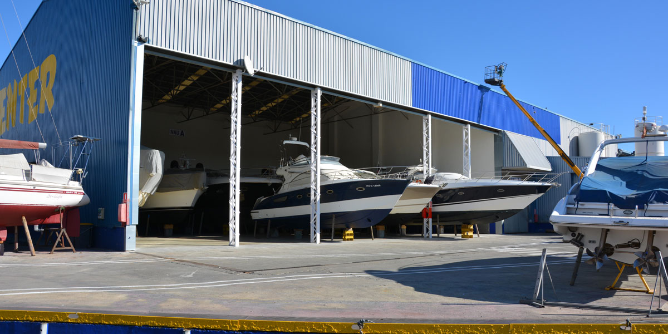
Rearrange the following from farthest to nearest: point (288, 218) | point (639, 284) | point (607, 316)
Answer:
point (288, 218) → point (639, 284) → point (607, 316)

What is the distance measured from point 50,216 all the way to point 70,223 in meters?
0.70

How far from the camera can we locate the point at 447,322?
394 centimetres

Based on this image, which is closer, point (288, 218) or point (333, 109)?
point (288, 218)

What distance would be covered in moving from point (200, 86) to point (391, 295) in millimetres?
18260

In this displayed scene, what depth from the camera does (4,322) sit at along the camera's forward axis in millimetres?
3967

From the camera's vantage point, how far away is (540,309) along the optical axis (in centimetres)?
521

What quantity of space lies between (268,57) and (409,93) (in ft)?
23.9

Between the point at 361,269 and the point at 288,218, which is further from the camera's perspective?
the point at 288,218

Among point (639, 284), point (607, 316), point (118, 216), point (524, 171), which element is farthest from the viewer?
point (524, 171)

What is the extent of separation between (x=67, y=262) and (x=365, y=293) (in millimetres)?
7479

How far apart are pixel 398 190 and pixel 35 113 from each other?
1664 centimetres

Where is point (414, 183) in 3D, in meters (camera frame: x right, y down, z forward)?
(3.27, 0.67, 18.95)

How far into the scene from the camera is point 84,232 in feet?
47.5

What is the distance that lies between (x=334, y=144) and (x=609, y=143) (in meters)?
23.1

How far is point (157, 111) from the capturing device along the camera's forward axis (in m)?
27.7

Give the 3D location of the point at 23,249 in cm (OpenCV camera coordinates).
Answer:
(-901, 240, 1352)

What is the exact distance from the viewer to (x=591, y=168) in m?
7.62

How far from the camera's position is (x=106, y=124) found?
14.7 m

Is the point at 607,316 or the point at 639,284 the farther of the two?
the point at 639,284

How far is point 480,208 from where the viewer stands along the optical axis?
2034 centimetres

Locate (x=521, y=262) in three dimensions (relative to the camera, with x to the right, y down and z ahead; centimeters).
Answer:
(426, 217, 1057)

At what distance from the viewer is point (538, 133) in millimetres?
28672
